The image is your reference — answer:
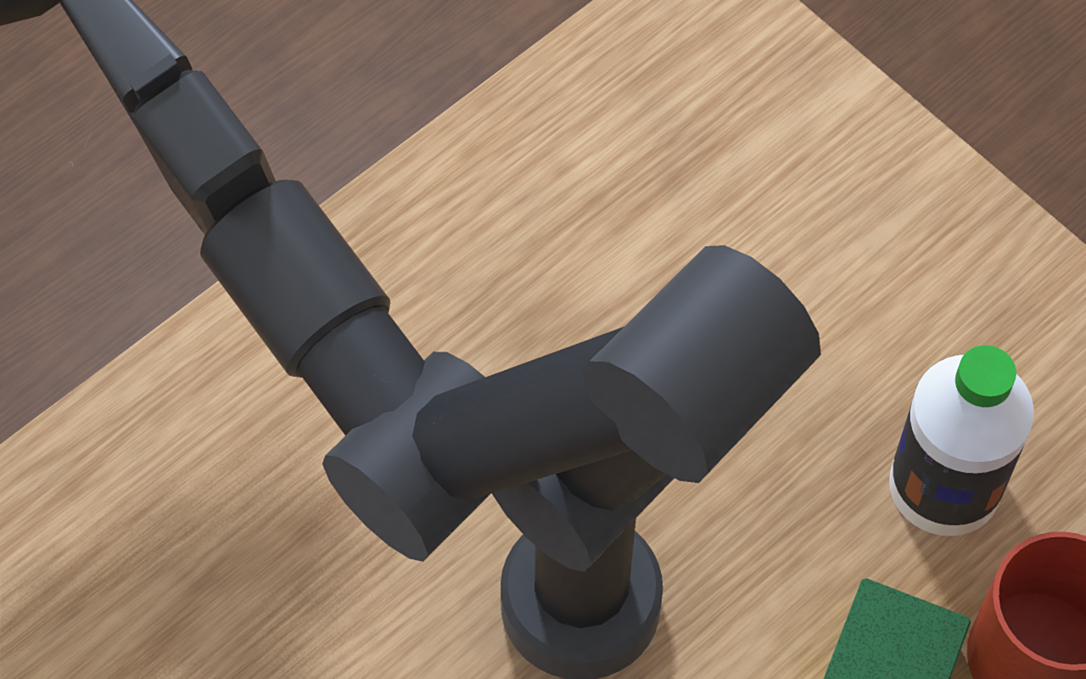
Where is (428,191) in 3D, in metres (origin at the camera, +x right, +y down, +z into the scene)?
(-0.070, -0.090, 1.468)

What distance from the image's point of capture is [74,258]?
226.2 cm

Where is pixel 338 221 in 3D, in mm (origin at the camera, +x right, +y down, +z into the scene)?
(-124, -72, 1458)

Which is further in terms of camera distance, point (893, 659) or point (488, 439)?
point (893, 659)

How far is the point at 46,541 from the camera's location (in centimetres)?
135.7

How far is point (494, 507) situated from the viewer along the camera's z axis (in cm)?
136.9

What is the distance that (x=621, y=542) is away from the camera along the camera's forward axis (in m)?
1.21

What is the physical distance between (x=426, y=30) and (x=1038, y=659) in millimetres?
1295

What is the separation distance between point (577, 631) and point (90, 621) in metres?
0.27

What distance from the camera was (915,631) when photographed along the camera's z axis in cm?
129.4

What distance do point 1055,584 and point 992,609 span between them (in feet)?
0.27

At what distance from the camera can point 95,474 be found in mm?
1377

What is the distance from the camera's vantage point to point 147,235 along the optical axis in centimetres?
227.4

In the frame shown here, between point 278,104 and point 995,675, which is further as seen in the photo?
point 278,104

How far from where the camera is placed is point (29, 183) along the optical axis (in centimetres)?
230.0

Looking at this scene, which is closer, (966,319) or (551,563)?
(551,563)

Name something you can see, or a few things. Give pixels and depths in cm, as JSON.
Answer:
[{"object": "bottle", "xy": [961, 441], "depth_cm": 127.2}]

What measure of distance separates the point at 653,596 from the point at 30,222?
1143 mm
